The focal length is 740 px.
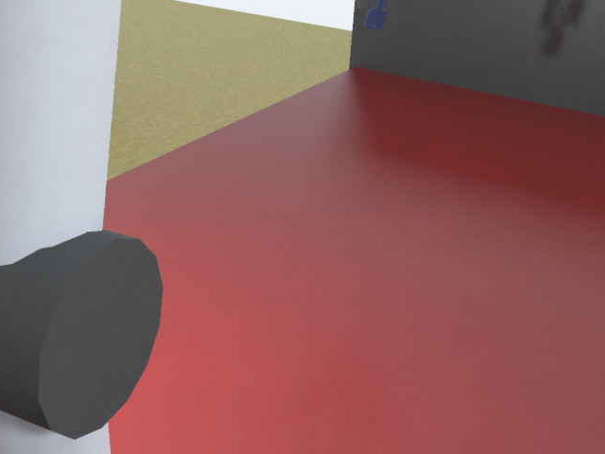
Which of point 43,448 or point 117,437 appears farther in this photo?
point 117,437

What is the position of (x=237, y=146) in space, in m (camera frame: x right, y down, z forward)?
(-0.090, -0.112, 1.029)

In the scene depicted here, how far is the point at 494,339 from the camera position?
656mm

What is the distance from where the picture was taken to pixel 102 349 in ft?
1.063

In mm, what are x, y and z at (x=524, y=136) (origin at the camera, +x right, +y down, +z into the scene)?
(329, -134, 1121)

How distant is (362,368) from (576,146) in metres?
0.642

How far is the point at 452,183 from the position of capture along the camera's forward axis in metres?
0.954

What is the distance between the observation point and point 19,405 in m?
0.298

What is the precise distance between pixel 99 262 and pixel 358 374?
33.9cm

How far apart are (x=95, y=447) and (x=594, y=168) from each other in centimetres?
84.3

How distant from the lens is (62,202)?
0.303 meters

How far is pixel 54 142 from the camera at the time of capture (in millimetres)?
294

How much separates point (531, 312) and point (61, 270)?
51.1 centimetres

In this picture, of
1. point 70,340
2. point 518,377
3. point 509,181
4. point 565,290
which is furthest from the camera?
point 509,181

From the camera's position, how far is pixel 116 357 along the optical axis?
337mm

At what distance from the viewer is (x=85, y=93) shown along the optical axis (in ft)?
0.978

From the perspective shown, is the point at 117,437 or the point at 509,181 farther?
the point at 509,181
